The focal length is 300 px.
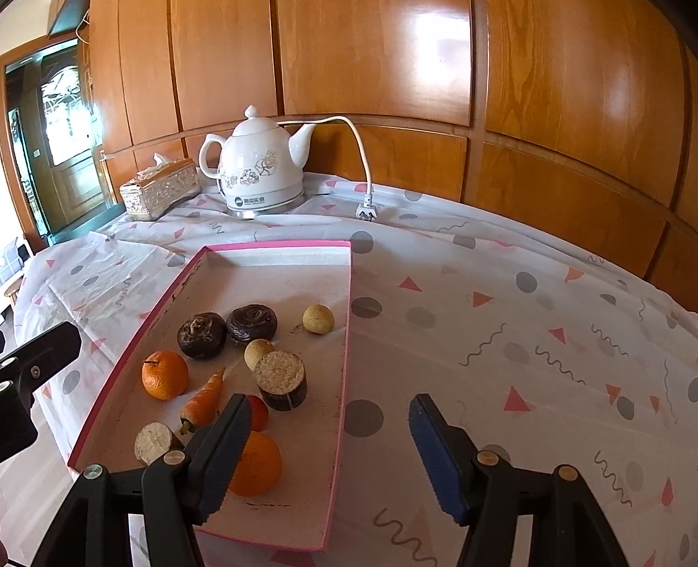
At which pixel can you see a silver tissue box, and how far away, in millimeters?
(160,192), 540 millimeters

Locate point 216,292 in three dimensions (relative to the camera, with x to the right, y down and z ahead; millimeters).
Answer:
(-145, 8, 306)

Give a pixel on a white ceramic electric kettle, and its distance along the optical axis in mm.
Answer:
(259, 165), 442 mm

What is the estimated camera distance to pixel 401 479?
155mm

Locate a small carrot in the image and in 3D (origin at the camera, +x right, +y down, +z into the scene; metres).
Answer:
[203,399], at (-0.100, 0.078, 0.177)

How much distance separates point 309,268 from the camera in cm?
34.0

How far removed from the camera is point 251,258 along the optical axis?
1.141ft

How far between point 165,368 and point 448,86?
0.515m

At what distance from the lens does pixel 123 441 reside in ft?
0.509

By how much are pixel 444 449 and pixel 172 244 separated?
0.474 metres

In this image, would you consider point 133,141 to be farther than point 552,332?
Yes

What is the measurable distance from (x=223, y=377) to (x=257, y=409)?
6.1cm

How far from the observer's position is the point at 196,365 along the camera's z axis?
222 millimetres

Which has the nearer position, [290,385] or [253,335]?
[290,385]

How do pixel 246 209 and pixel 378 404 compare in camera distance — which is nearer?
pixel 378 404

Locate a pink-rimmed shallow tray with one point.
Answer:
(349, 318)

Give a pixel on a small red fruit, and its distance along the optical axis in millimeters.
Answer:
(259, 413), 171 millimeters

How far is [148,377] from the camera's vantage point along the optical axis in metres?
0.174

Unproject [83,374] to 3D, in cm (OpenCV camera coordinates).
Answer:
(-27.3, 8.4, 20.4)

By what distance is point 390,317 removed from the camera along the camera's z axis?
0.280 m

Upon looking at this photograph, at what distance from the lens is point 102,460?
136mm

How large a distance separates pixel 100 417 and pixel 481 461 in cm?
24.7
